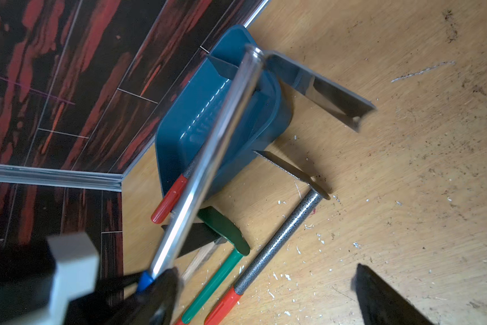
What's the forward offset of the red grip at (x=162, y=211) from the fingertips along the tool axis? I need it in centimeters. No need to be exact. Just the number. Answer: 25
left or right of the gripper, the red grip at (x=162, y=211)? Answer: left
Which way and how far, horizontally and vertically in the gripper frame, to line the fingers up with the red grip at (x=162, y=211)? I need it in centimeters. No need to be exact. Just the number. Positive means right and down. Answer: [-21, 16]
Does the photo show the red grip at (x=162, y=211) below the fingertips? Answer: no
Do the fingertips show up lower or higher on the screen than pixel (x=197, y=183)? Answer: lower
